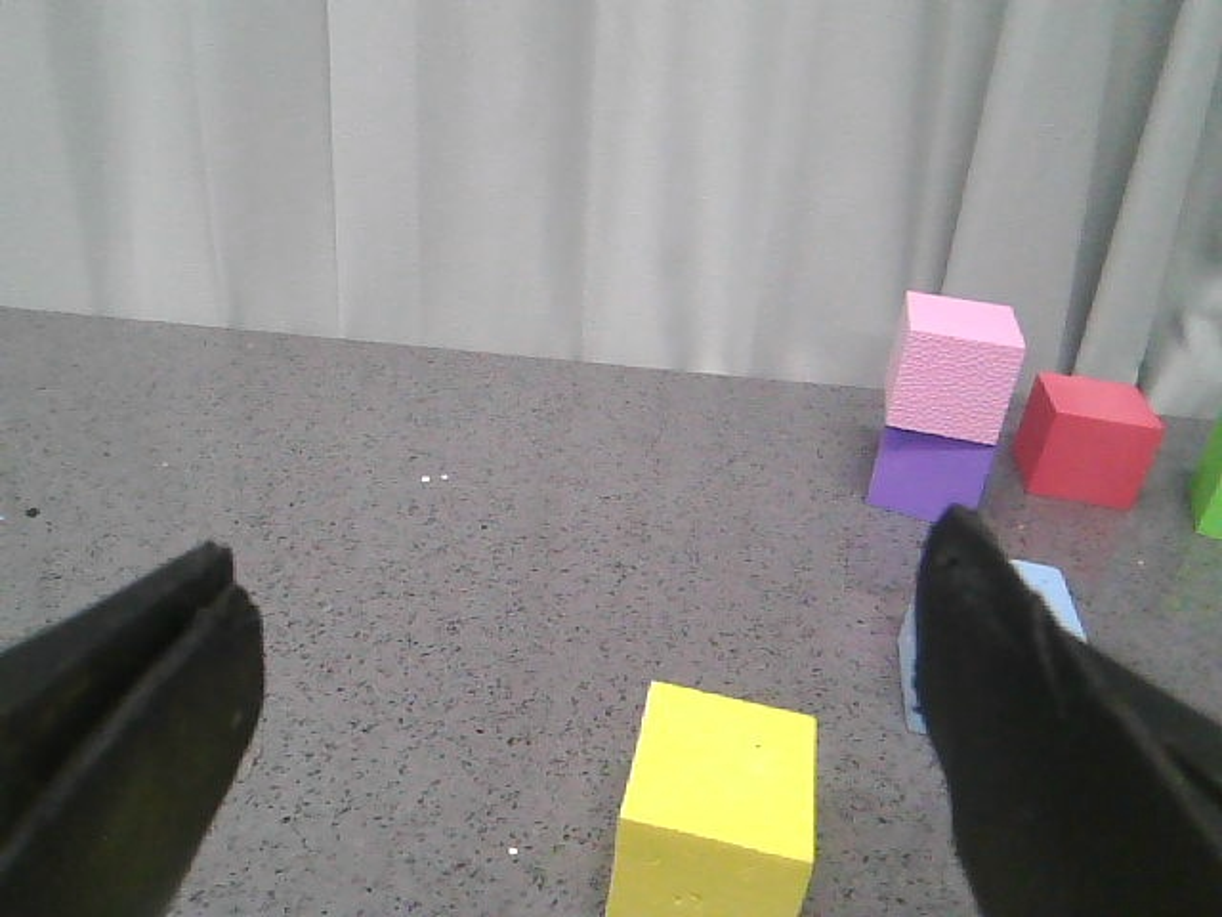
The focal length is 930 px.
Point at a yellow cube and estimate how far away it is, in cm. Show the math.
Location: (716, 803)
Edges: (622, 797), (815, 824)
Apparent span = √((815 - 622)² + (824 - 797)²) = 195 px
True span ≈ 6.0 cm
Depth = focal length × true span / apparent span = 930 × 6.0 / 195 = 28.6 cm
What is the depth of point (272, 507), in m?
0.518
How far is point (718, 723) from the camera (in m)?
0.325
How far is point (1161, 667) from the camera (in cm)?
46.3
